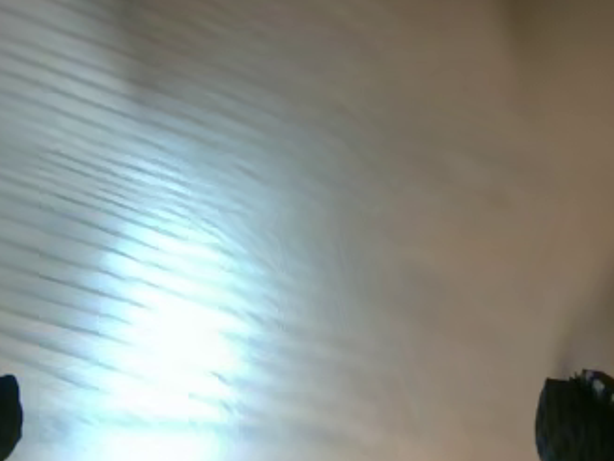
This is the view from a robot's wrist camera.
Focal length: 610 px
How far into the scene is the spot at pixel (538,178), counting from the camera? Answer in m. Just the number.
Answer: 0.167
What is the distance between the spot at pixel (570,77) and the spot at pixel (405,120), measured point to point? Answer in m. Just the number.
Answer: 0.043
Depth check: which is nearer the camera, the spot at pixel (286,448) or the spot at pixel (405,120)?
Answer: spot at pixel (405,120)
Under 0.37 meters from the camera, the spot at pixel (198,107)? Yes or no?
Answer: yes
How long would a straight line from the spot at pixel (198,107) to the spot at pixel (538,178) be? Answer in m. Just the number.
Answer: 0.093
what depth is the spot at pixel (570,77) at
Answer in m. Just the number.
Answer: 0.154
Where along the depth axis is the spot at pixel (484,38), counting from the camera? Answer in m. Just the number.
Answer: 0.147
